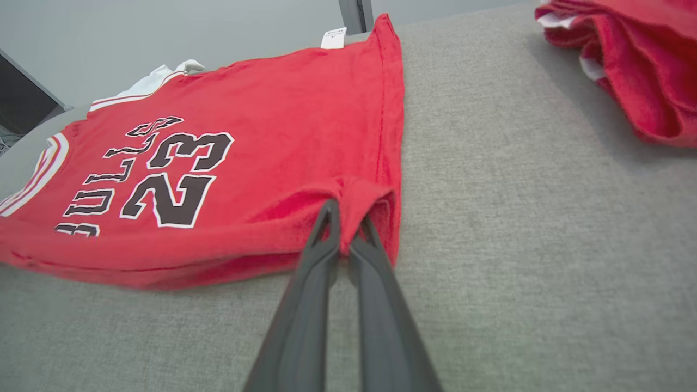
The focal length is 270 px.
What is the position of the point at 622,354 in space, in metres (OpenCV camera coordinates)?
(0.104, 0.061, 0.094)

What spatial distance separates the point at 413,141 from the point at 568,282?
0.359 feet

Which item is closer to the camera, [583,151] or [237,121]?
[583,151]

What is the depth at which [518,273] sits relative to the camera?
11.8 centimetres

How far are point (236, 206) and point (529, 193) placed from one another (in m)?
0.172

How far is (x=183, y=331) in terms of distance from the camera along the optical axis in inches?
5.48

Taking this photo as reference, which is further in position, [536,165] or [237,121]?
[237,121]

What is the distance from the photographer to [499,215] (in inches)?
5.28

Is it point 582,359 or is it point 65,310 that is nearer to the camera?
point 582,359

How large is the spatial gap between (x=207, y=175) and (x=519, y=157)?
0.209 meters

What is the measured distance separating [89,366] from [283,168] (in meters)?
0.162

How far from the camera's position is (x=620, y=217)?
12.0 cm

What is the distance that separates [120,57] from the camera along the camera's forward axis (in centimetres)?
67.5

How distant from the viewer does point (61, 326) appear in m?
0.159

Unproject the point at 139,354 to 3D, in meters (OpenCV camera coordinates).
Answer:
(-0.114, 0.087, 0.138)

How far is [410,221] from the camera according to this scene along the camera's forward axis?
143 millimetres

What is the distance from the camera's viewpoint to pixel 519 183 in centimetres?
14.2

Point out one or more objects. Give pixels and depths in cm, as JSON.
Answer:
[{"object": "garment", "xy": [272, 109], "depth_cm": 23.6}]
